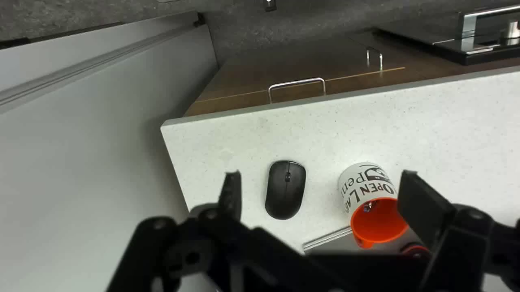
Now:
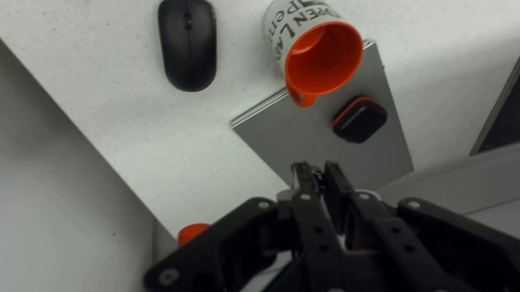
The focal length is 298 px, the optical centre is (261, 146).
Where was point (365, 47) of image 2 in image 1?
hidden
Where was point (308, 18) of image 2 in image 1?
[370, 191]
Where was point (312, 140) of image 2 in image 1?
hidden
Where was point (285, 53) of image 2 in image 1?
[352, 211]
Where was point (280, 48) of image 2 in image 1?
[348, 205]
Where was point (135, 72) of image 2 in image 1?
[244, 200]
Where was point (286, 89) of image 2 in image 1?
[351, 227]
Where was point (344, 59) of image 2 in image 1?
[397, 219]
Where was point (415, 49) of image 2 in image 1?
hidden
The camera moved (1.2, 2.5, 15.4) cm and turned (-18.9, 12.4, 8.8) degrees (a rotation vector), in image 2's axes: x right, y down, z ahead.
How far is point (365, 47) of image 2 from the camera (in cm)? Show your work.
Match in image 1: hidden, so can't triangulate
Depth ≈ 40.1 cm
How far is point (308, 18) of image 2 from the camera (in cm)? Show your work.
Match in image 1: (370, 191)
Lens distortion: small
With the camera's turn undone = (370, 191) rotated by (18.9, -12.4, -8.8) degrees = (300, 80)
Disparity in y = 80 - 18 = 62 px
Pixels from centre = 80 - 146 = -66 px
Depth = (focal length × move down - pixels from centre × move ahead) / disparity = (298 × 2.5 - (-66) × 15.4) / 62 = (745 - (-1016.4)) / 62 = 1761.4 / 62 = 28.4 cm
